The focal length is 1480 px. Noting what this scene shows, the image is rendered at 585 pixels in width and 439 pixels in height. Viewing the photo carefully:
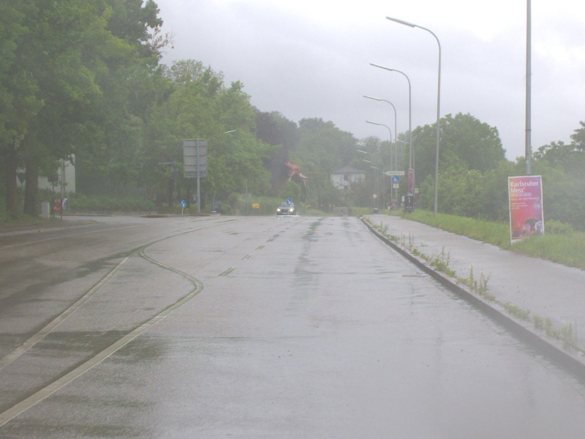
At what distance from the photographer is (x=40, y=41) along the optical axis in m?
48.5

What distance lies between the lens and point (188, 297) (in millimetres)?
20304

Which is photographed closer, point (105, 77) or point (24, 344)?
point (24, 344)

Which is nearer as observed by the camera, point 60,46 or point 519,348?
point 519,348

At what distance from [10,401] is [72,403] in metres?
0.43

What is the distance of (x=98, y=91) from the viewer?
51084mm

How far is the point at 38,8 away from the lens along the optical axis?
159ft

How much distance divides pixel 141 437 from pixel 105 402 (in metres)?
1.60

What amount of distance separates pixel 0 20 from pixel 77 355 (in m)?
33.8

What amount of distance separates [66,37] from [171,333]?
114ft

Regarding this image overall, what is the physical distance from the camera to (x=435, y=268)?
93.7 ft

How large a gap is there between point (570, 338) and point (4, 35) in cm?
3198

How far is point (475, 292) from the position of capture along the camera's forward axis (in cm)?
2122

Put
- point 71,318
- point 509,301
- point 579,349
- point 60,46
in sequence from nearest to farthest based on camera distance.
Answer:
point 579,349 < point 71,318 < point 509,301 < point 60,46

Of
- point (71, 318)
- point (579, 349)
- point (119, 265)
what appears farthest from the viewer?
point (119, 265)

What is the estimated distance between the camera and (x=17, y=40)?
1821 inches

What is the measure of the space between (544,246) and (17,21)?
21.6 m

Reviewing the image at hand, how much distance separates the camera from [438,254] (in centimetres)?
3151

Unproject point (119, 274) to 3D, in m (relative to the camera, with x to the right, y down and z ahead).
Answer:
(-2.96, 0.94, 25.46)

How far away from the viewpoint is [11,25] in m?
45.9

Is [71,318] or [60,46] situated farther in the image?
[60,46]

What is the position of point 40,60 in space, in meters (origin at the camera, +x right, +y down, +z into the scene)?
(-8.14, -5.09, 48.14)

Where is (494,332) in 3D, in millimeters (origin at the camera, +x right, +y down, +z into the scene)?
(2177, 1208, 15908)
